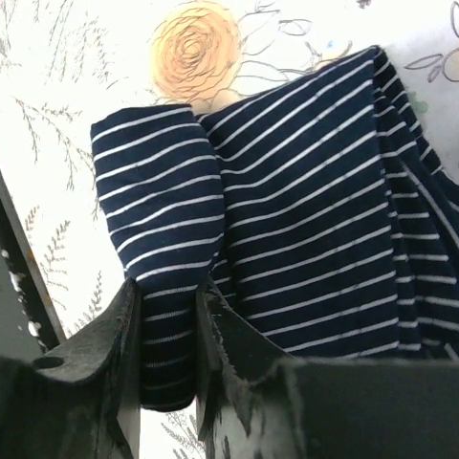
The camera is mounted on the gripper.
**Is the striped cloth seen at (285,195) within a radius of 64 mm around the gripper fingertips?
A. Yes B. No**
A

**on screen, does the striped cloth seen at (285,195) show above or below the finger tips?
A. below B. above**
B

